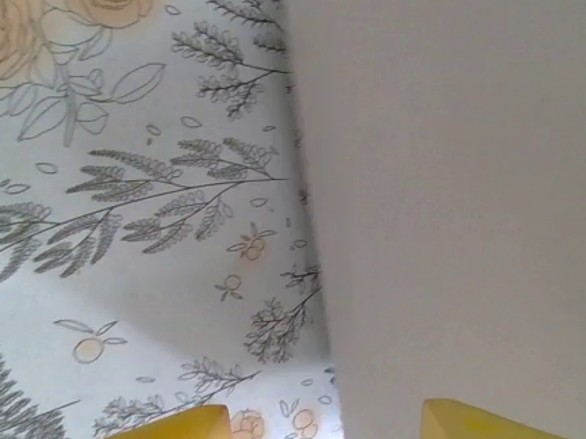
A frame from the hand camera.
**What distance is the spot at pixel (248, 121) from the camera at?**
About 193 millimeters

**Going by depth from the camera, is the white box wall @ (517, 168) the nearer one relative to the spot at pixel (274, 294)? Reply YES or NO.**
YES

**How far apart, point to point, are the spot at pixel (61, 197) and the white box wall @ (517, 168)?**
About 130 millimeters

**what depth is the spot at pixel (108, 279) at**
About 172 millimeters

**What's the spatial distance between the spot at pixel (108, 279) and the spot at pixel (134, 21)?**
About 84 millimeters

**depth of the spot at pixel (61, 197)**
About 165 millimeters

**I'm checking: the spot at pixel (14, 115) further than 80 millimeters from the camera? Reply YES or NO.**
YES

